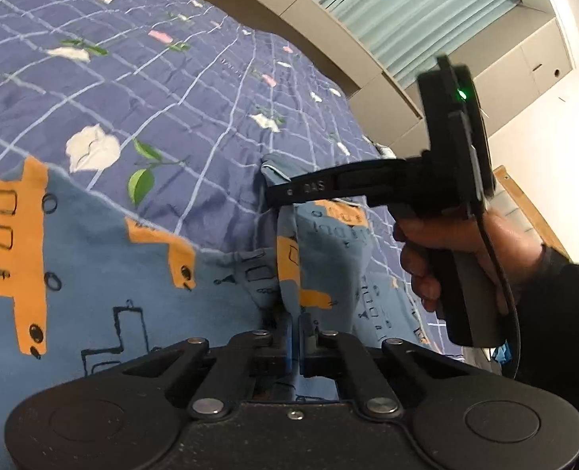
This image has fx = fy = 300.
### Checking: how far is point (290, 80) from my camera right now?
~691 mm.

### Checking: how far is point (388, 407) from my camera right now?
~55 mm.

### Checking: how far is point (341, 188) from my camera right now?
~194 mm.

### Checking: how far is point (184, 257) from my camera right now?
~170 mm.

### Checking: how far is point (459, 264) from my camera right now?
~174 mm.

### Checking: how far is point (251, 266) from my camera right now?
~200 mm.

